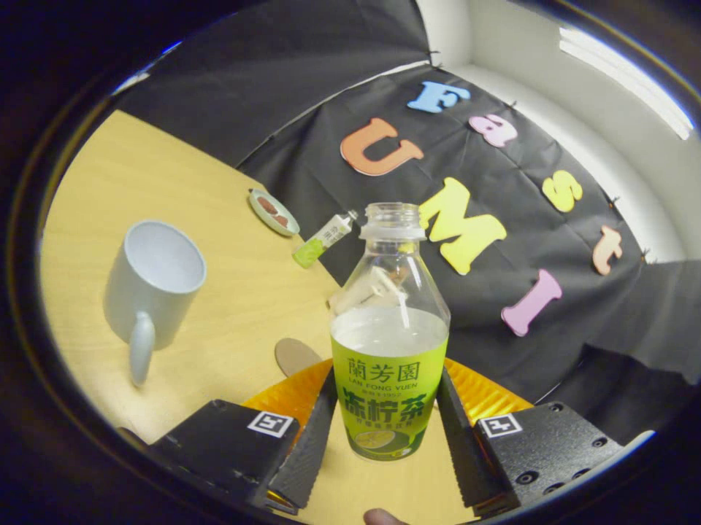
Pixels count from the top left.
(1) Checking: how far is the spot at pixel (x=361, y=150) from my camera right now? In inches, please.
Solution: About 35.7 in
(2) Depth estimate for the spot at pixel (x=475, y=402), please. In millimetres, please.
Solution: About 75 mm
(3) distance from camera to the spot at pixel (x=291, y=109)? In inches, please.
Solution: About 35.4 in
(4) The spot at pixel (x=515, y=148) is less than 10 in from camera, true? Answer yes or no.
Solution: No
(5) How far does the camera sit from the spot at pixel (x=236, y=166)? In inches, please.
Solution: About 39.8 in
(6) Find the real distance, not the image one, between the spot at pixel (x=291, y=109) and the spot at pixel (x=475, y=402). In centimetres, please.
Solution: About 130.6 cm
